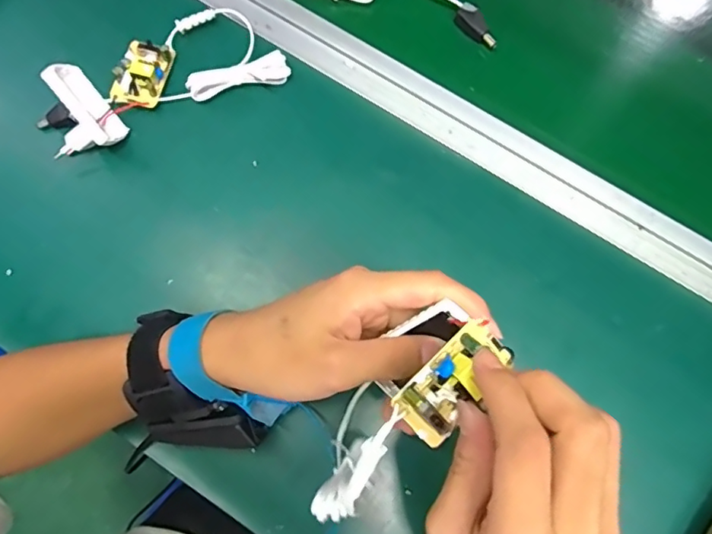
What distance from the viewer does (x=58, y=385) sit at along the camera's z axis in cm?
29.9

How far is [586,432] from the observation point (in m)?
0.197

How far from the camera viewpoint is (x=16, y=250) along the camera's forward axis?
39.6 cm

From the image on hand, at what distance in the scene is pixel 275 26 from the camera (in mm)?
433

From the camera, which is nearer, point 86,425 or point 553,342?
point 86,425

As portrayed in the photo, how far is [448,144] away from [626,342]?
7.43 inches

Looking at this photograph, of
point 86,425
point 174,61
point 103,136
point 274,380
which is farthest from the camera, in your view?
point 174,61

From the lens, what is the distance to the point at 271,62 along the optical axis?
0.411 metres

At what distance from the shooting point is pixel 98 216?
0.403 m

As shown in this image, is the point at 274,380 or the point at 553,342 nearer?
the point at 274,380

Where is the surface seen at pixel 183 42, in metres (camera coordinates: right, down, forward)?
(-0.134, -0.174, 0.421)

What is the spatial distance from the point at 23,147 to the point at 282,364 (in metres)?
0.306

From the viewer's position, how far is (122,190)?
40.7 cm

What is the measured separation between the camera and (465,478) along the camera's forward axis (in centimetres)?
22.6

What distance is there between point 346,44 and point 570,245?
23.0 centimetres

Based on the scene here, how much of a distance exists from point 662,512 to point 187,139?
16.65 inches

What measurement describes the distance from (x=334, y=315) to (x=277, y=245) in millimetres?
156

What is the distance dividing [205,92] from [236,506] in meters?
0.295

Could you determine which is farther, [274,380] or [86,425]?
[86,425]

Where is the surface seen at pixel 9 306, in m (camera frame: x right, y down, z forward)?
(-0.251, 0.028, 0.393)

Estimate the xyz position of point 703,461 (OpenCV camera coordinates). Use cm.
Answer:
(23.1, 12.9, 35.9)

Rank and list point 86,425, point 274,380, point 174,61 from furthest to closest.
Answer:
point 174,61 → point 86,425 → point 274,380

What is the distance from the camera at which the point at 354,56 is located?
0.426 m
